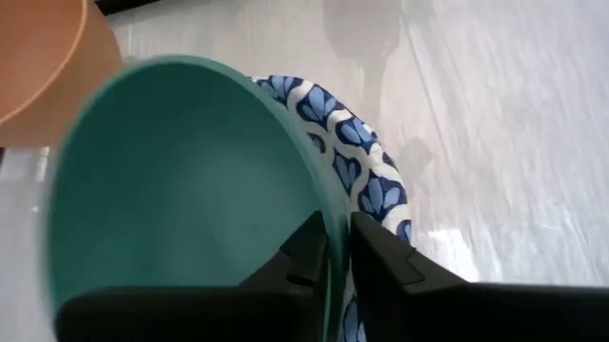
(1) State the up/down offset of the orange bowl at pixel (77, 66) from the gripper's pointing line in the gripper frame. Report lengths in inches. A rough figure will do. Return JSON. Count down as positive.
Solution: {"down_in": -2}
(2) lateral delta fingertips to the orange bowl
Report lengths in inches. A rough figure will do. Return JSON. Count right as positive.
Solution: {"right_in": -7}
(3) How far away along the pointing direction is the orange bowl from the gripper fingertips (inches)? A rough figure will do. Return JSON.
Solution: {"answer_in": 5}
